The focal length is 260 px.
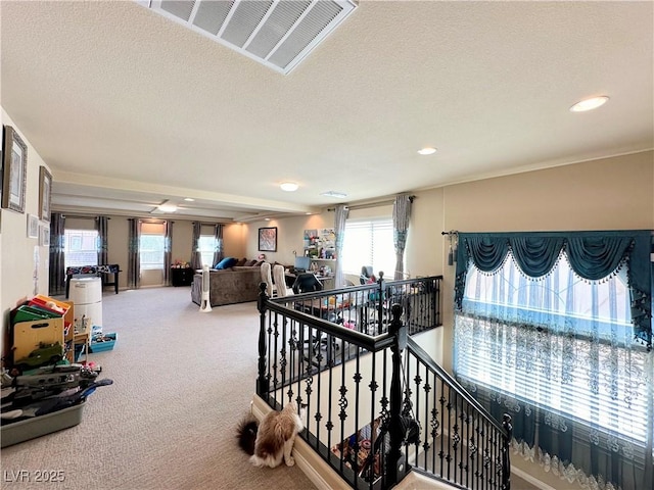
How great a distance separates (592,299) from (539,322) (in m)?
0.57

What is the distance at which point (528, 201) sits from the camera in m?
3.31

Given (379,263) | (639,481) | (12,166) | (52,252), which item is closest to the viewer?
(12,166)

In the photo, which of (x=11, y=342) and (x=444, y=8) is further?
(x=11, y=342)

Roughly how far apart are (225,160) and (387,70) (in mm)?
2275

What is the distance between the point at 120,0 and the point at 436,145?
244 cm

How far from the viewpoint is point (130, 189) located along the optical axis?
13.7ft

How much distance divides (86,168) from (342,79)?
385cm

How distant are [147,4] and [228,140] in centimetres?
146

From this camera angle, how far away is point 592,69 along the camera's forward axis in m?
1.43

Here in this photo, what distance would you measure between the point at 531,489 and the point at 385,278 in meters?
3.35

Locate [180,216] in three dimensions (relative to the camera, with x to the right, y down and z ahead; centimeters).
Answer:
(-514, -99, 920)

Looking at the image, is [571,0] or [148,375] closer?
[571,0]

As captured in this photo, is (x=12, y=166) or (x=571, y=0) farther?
(x=12, y=166)

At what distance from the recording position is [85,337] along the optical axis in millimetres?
3164

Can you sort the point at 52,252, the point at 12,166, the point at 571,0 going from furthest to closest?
the point at 52,252 > the point at 12,166 > the point at 571,0

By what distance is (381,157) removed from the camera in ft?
9.67

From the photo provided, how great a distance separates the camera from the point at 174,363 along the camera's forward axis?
319 centimetres

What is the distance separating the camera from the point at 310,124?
7.02 feet

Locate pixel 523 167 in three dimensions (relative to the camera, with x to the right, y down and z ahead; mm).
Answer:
(2455, -963, 3271)

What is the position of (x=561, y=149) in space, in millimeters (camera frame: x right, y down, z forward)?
(2385, -972, 2666)

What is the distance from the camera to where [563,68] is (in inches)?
56.2

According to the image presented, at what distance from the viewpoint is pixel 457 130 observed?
2221mm
